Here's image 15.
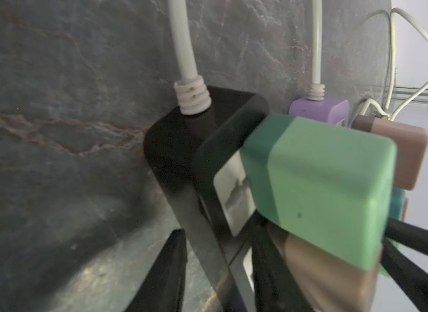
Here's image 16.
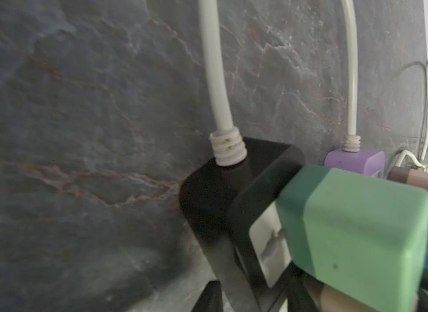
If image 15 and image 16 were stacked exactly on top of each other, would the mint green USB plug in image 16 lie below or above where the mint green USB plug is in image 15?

below

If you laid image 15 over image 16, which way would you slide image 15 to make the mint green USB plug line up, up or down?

down

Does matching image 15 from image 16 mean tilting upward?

no

